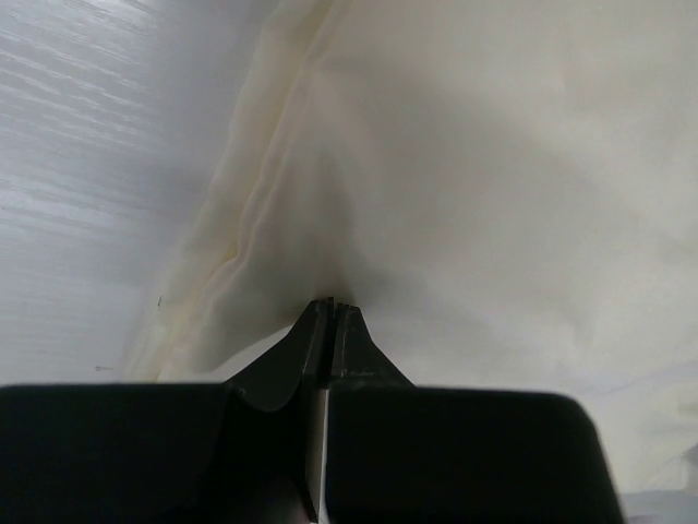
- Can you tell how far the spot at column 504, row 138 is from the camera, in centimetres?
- 13.5 centimetres
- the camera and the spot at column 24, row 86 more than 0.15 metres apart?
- nope
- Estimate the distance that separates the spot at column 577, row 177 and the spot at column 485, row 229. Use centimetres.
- 3.9 centimetres
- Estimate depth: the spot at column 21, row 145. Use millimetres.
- 98 millimetres
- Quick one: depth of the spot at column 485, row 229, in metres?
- 0.153 metres
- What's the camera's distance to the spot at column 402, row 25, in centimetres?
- 10.9 centimetres
